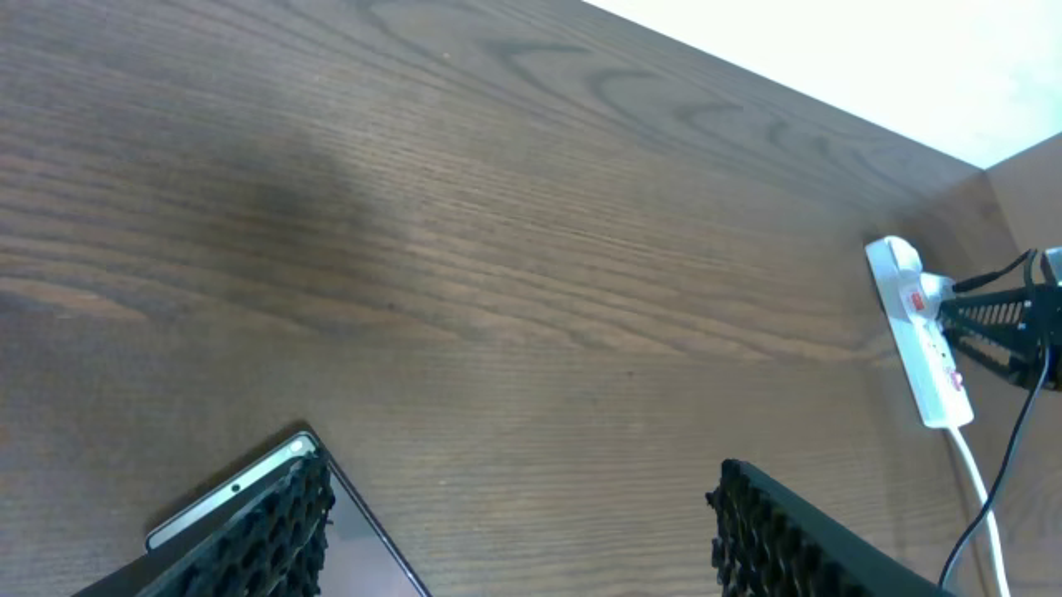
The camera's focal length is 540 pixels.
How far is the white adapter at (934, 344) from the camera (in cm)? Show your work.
Physical size ≈ 20.0 cm
Opposite edges: (901, 239), (959, 424)
Size in pixels = √((959 - 901)² + (424 - 239)²) = 194 px
Depth = focal length · physical size / size in pixels = 540 · 20.0 / 194 = 55.7 cm
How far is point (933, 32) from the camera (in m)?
0.606
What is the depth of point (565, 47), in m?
0.482
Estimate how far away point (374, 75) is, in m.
0.372
